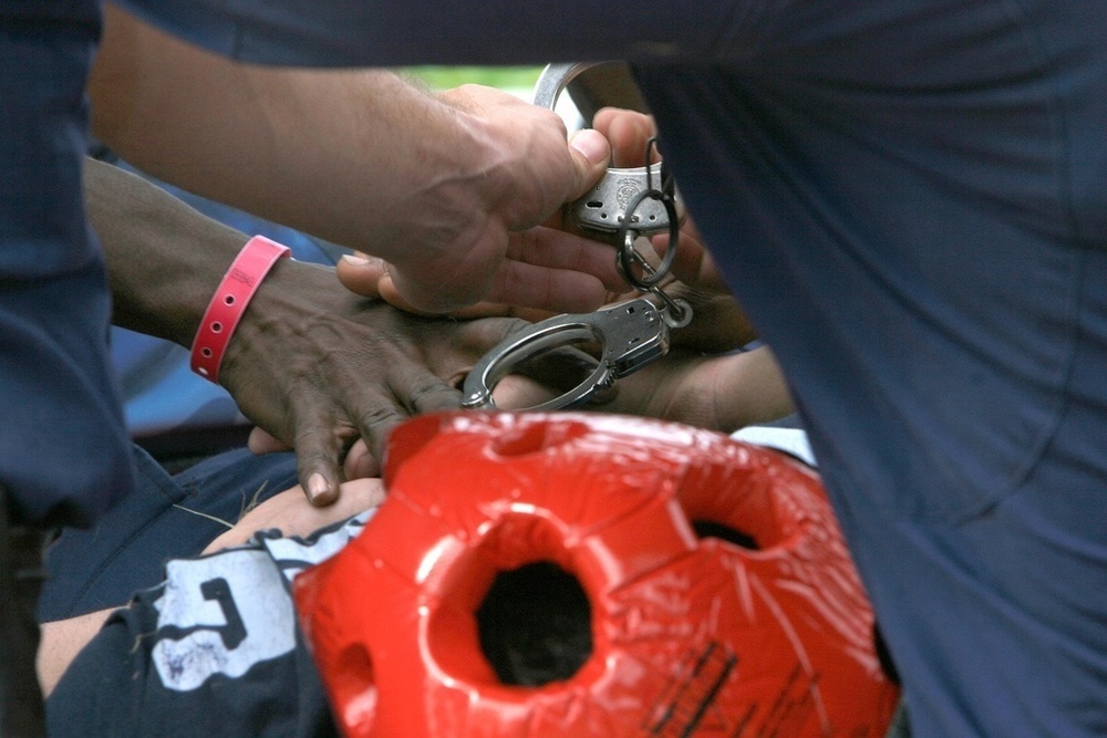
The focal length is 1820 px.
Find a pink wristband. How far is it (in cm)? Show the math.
Position in the image: (231, 303)
Edge pixels: (196, 372), (267, 238)
Apparent span = √((267 - 196)² + (372 - 238)²) = 152 px
Actual span ≈ 7.5 cm
Distance from the camera = focal length × actual span / apparent span = 1820 × 7.5 / 152 = 89.8 cm
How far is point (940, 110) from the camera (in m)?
0.545
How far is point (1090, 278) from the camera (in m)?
0.549
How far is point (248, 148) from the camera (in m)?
0.714
